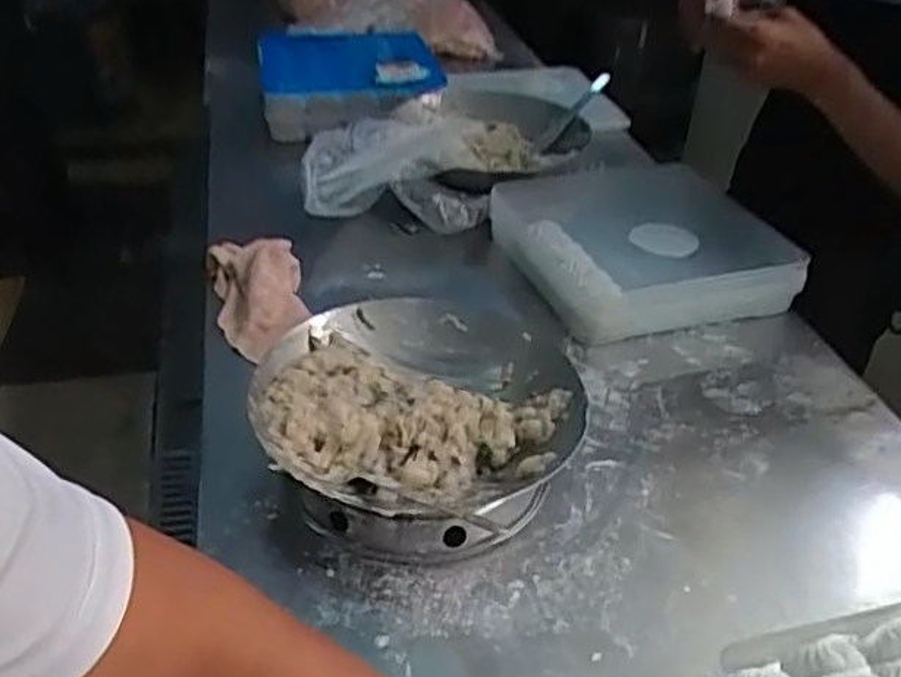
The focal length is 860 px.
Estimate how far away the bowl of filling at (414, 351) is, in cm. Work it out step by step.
Edge pixels: (259, 361), (587, 426)
Physical size ≈ 31.7 cm
Apparent size = √((587 - 259)² + (426 - 361)²) = 334 px
Depth = focal length · physical size / apparent size = 860 · 31.7 / 334 = 81.6 cm
